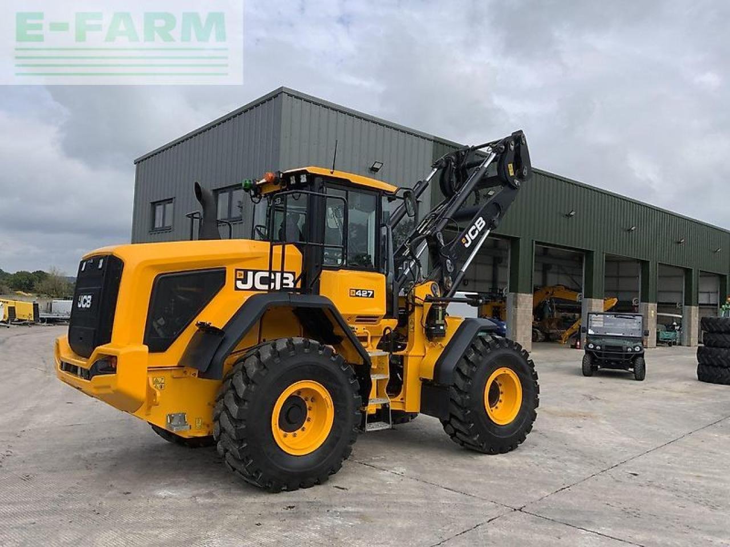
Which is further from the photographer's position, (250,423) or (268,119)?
(268,119)

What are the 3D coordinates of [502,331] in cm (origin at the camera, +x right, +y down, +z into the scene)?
(168, 71, 724)

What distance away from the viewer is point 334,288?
6012 mm

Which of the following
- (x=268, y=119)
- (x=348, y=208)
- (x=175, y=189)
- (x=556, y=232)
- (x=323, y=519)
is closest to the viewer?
(x=323, y=519)

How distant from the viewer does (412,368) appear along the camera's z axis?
269 inches

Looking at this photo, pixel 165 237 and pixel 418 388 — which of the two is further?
pixel 165 237

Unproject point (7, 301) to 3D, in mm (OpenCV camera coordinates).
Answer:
(-18650, 1471, 30891)

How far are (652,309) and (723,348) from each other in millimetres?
14439

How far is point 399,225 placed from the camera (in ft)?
25.6

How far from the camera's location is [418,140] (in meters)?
16.8

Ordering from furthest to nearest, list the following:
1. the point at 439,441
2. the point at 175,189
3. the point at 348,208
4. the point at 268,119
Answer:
the point at 175,189
the point at 268,119
the point at 439,441
the point at 348,208

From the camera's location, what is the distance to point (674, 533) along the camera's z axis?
4676mm

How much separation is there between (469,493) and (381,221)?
292 cm

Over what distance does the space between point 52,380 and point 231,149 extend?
6786mm

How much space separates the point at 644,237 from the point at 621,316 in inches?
530

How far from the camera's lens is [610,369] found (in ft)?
52.9

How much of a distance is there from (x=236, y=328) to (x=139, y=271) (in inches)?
37.0

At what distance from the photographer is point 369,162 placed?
1533 cm

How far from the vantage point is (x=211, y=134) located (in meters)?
15.9

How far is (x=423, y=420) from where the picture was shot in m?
8.73

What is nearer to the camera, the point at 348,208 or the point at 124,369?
the point at 124,369

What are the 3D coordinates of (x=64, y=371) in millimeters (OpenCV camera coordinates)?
(-2804, 919, 5535)

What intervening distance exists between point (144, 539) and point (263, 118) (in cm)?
1120
